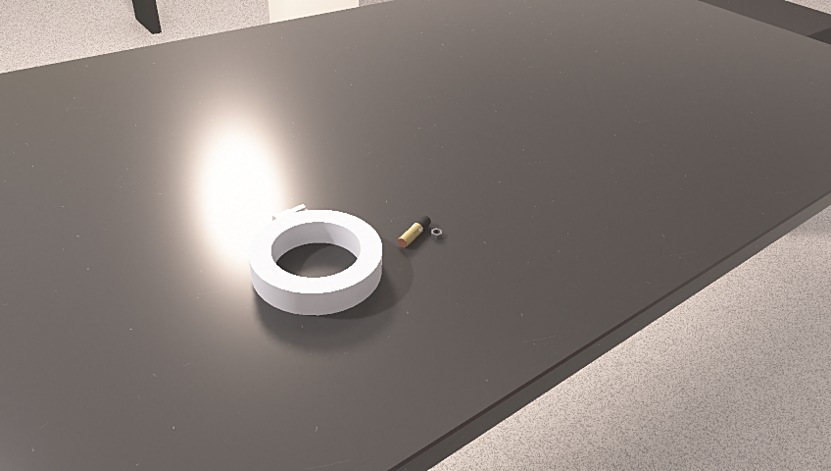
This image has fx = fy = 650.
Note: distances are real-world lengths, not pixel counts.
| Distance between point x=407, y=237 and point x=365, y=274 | 0.08 meters |
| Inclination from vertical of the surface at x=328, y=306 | 0° |
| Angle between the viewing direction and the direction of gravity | 52° |
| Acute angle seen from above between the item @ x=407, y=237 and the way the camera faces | 29° |
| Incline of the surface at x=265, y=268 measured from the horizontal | 0° |
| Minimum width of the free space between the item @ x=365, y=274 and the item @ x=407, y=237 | 0.02 meters |
